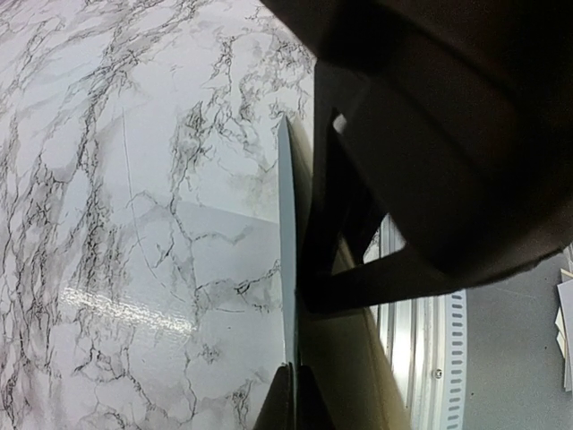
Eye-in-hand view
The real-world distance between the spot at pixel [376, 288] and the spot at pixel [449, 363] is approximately 289mm.
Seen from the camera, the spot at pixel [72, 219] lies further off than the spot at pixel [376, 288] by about 147mm.
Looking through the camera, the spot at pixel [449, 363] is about 274mm away.
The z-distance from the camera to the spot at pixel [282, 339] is 234mm.
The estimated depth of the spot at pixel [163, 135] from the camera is 274mm.
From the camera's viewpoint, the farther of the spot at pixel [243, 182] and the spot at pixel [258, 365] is the spot at pixel [243, 182].
